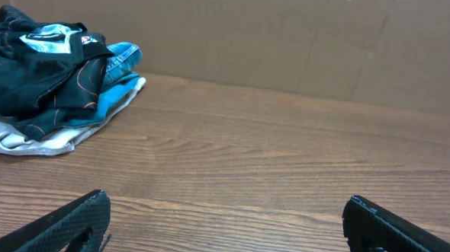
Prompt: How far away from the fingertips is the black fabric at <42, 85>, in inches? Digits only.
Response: 13.0

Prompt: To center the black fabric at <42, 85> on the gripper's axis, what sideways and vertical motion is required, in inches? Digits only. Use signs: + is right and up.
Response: -9.4, -1.2

